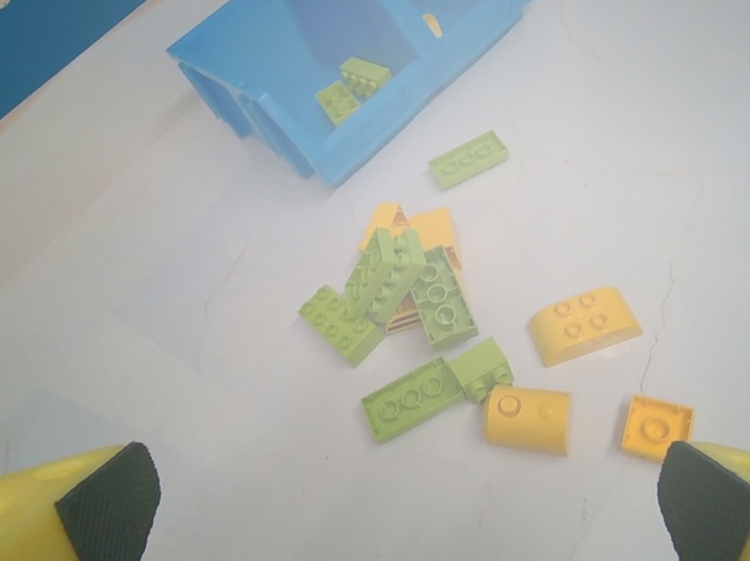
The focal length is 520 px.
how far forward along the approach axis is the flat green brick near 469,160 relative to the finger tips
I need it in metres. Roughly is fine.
0.37 m
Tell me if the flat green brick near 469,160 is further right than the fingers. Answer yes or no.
yes
